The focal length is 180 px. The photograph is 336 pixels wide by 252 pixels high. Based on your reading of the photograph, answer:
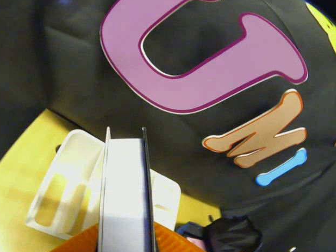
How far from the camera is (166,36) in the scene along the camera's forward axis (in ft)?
0.862

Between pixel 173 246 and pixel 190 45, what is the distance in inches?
12.34

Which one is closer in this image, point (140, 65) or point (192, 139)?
point (140, 65)

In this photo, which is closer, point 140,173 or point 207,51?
point 140,173

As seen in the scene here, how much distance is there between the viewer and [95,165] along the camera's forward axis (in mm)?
392

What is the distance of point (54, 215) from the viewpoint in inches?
11.15

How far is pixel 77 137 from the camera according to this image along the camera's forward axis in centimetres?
32.2

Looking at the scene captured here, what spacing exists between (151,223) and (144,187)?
0.104 ft

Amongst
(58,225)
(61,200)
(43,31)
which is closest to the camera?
(43,31)

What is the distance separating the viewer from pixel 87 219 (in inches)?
13.58

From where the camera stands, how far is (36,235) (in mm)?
214

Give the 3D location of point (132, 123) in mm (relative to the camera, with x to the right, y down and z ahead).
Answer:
(-89, -8, 424)

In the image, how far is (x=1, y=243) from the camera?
5.29 inches

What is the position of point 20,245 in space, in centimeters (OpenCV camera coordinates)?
(-29.6, 28.2, 16.7)

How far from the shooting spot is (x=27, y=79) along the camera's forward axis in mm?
306

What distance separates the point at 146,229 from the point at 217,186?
0.680 meters

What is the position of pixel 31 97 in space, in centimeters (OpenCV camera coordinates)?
(-37.4, -10.9, 36.9)

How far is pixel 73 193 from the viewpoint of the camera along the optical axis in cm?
36.4

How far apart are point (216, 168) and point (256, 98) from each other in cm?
31.9

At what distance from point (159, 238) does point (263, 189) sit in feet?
2.982

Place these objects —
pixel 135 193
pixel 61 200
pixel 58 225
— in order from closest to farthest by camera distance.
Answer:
pixel 135 193
pixel 58 225
pixel 61 200

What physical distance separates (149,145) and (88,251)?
415 millimetres

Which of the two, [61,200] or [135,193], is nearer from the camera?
[135,193]
